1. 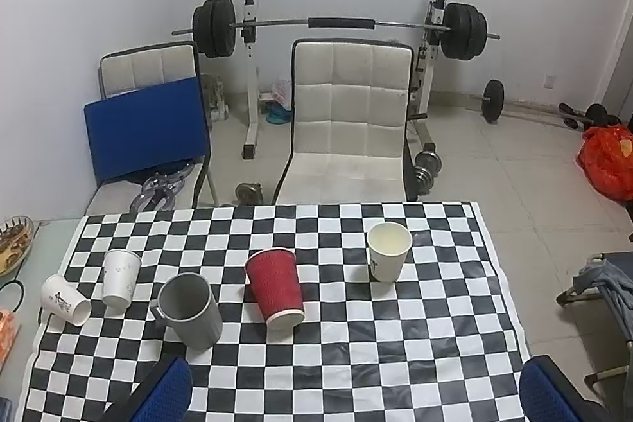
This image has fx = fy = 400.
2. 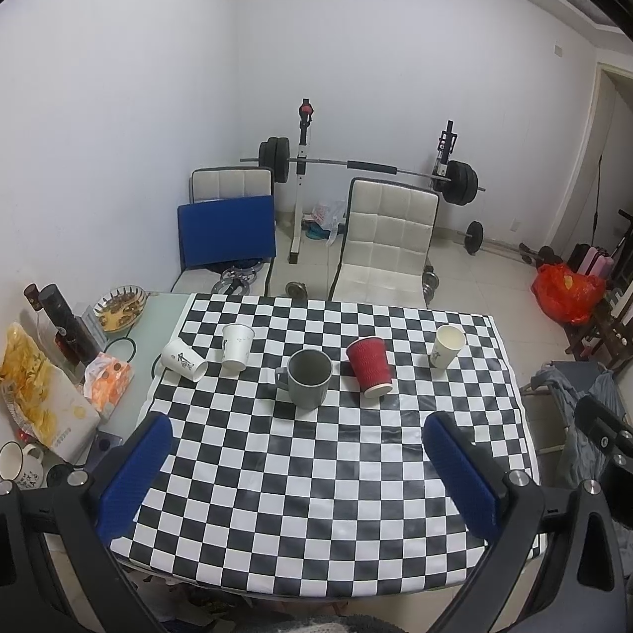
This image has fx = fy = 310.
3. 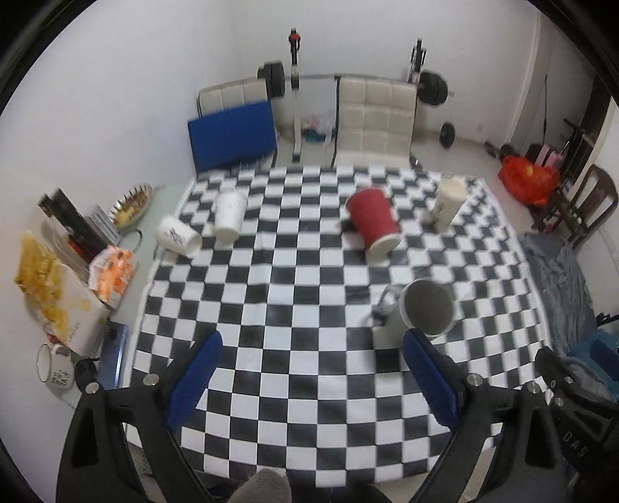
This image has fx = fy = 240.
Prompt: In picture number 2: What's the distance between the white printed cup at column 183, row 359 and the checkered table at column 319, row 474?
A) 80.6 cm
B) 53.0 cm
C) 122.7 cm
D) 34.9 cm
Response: D)

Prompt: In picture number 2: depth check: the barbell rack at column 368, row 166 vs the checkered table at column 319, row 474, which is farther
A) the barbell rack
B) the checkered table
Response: A)

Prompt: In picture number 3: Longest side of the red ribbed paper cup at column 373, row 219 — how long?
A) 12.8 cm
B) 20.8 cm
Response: A)

